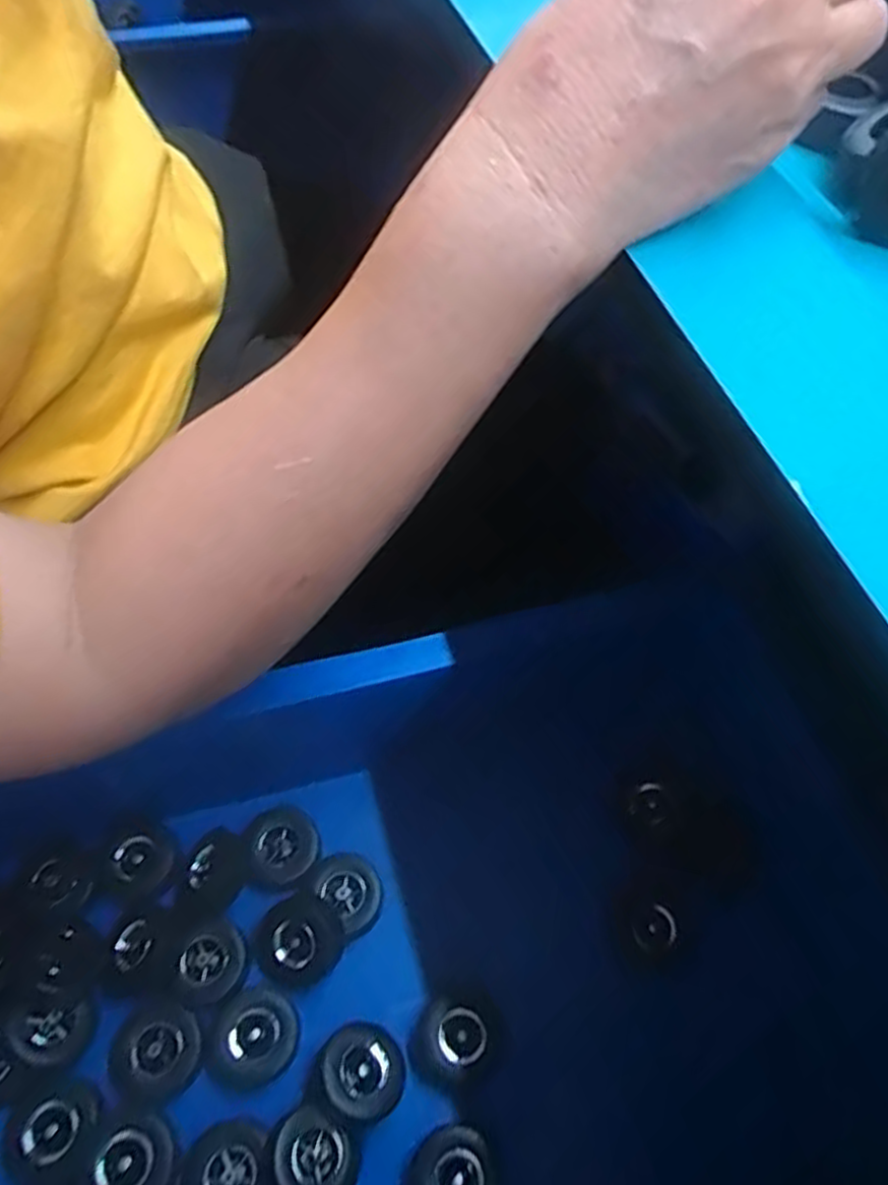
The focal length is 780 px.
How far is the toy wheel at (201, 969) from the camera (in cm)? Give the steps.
Endpoints: (206, 922), (206, 1006)
Actual size ≈ 3.9 cm
Size in the image = 1006 - 922 = 84 px
Depth = focal length · actual size / size in the image = 780 · 3.9 / 84 = 36.2 cm
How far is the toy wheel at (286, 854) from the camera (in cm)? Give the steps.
Endpoints: (280, 806), (280, 891)
Actual size ≈ 4.2 cm
Size in the image = 891 - 806 = 85 px
Depth = focal length · actual size / size in the image = 780 · 4.2 / 85 = 38.5 cm
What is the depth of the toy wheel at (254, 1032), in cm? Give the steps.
Endpoints: (253, 988), (253, 1089)
Actual size ≈ 4.6 cm
Size in the image = 1089 - 988 = 101 px
Depth = focal length · actual size / size in the image = 780 · 4.6 / 101 = 35.5 cm
